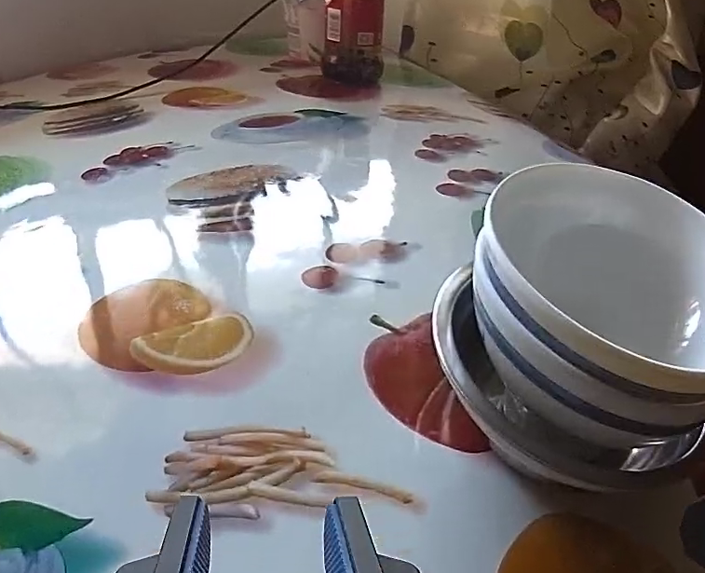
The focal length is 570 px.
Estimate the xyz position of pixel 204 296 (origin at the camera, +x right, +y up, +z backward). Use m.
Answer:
(-0.072, -0.004, -0.273)

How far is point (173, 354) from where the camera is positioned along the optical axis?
0.241 meters

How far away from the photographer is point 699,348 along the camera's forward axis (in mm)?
184

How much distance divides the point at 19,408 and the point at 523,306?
0.198m

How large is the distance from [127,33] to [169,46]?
0.059 m

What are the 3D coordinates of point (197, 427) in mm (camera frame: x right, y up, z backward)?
(-60, -54, -211)

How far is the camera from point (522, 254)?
0.205 m

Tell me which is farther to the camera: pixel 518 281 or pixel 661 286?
pixel 661 286

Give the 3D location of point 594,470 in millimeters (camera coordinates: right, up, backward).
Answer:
(80, -56, -167)

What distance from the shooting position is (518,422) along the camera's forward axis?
0.183 m

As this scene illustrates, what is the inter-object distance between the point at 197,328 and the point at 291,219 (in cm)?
10.7

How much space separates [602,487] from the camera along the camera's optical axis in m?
0.166

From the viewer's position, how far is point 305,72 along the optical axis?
0.592 m

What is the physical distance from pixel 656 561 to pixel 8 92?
696mm

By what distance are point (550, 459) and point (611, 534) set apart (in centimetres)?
5.6

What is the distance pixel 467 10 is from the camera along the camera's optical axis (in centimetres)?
65.3

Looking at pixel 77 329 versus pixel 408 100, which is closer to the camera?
pixel 77 329

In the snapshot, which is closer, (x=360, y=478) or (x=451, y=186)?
(x=360, y=478)

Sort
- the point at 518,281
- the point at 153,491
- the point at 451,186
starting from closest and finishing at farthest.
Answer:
the point at 518,281 < the point at 153,491 < the point at 451,186

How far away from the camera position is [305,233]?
0.326 m

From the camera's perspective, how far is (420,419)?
0.226 meters

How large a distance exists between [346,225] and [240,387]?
0.457 ft

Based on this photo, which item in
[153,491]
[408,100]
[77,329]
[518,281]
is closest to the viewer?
[518,281]
